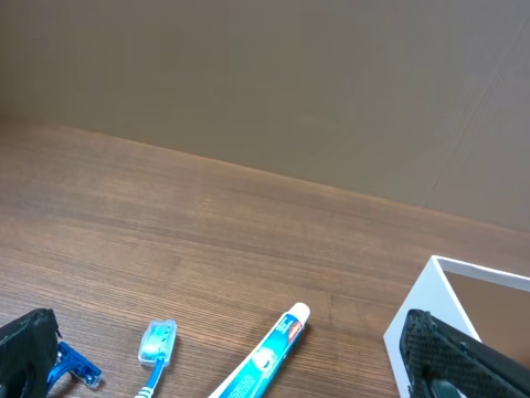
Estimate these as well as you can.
the blue razor @ column 72, row 363 offset from the jaw tips along pointing direction:
10.1 centimeters
sideways offset of the blue razor @ column 72, row 363 from fingertips:
Left by 11.0 centimeters
alignment offset from the tool axis to the toothbrush @ column 160, row 333:
Left by 5.5 centimeters, then down by 14.4 centimeters
forward distance from the jaw tips along the gripper's axis to the toothbrush @ column 160, row 333:
13.4 centimeters
